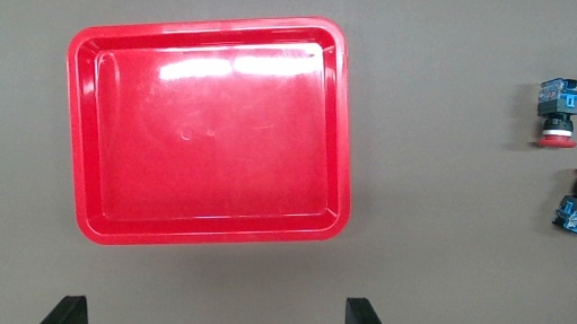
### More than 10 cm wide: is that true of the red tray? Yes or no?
yes

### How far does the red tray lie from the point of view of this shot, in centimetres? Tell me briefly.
54.8 cm.

